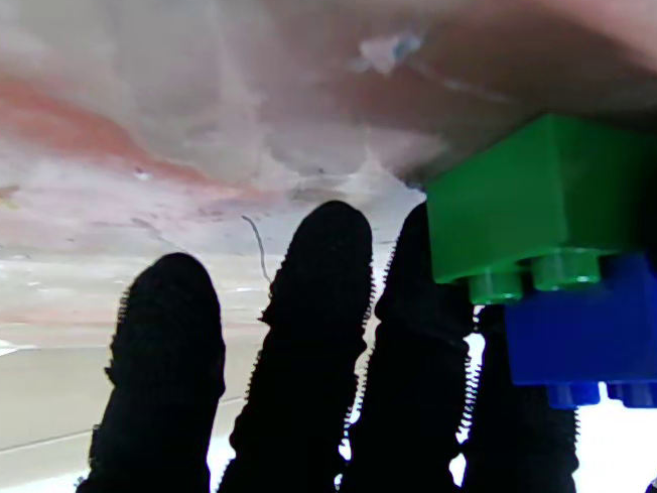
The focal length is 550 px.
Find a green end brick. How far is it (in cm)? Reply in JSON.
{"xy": [533, 211], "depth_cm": 7.9}
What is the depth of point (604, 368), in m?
0.08
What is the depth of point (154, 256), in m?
0.15
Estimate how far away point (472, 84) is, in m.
0.07
